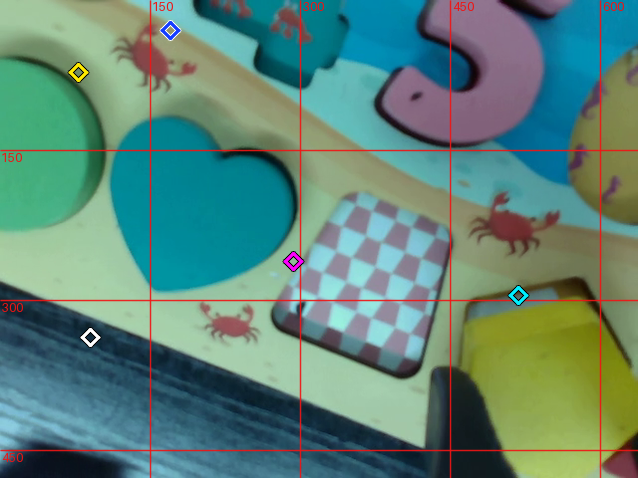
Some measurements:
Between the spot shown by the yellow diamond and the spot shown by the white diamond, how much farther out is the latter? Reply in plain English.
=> Depth difference is 22 mm.
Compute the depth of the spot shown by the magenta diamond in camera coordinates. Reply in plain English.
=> Approximately 100 mm.
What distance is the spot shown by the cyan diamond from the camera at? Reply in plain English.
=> Looks like 100 mm.
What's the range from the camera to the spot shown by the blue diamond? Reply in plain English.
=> 94 mm or so.
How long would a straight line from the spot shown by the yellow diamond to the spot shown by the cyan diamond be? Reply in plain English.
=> roughly 80 mm
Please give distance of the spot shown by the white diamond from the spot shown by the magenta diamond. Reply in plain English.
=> About 46 mm.
